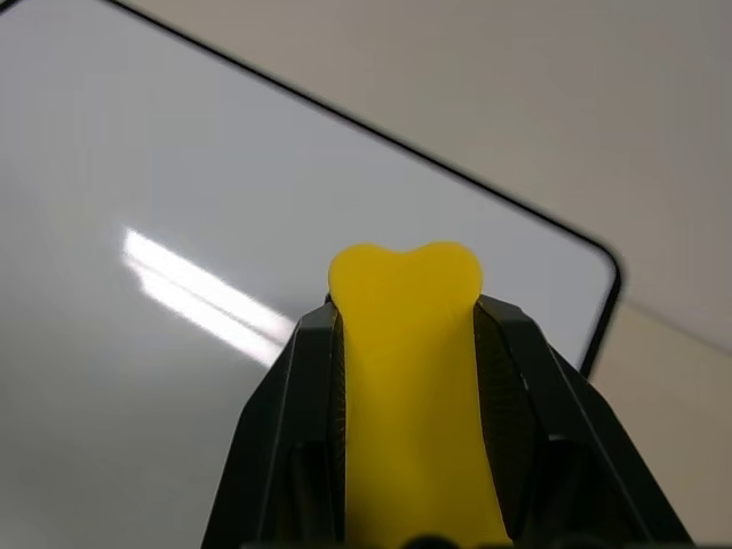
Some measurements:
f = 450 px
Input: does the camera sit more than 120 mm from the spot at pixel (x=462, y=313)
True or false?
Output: False
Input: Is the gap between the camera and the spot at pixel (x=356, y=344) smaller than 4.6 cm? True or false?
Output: False
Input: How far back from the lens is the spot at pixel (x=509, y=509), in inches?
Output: 2.8 in
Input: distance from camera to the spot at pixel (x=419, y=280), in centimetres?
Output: 9.7 cm
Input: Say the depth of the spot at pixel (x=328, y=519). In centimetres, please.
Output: 6.4 cm
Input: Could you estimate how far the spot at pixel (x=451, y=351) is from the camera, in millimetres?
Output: 93 mm
